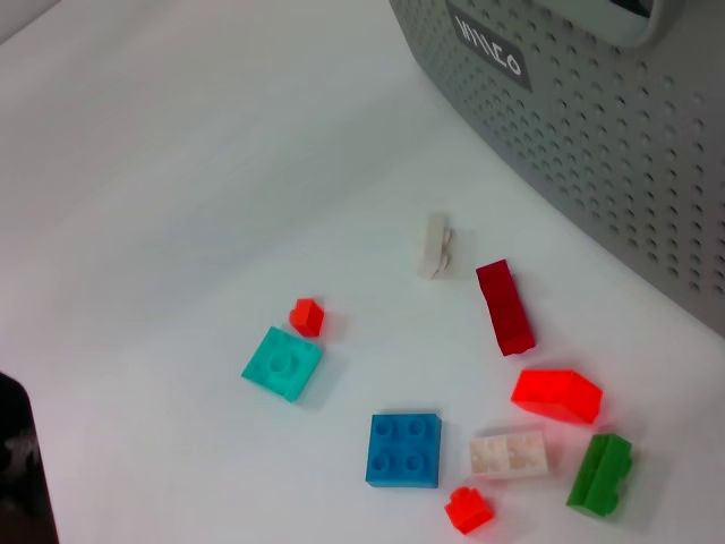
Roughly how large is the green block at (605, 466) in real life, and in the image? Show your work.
Physical size: about 3.1 cm
Endpoints: (588, 512), (617, 436)
Size in the image = sqrt((617 - 588)^2 + (512 - 436)^2) = 81 px
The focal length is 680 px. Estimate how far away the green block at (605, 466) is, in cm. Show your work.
Depth = focal length * physical size / size in the image = 680 * 3.1 / 81 = 26.0 cm
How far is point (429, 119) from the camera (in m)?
0.416
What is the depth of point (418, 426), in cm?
31.0
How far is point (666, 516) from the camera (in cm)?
26.3
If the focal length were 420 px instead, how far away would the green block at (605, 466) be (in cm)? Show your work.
Depth = focal length * physical size / size in the image = 420 * 3.1 / 81 = 16.1 cm
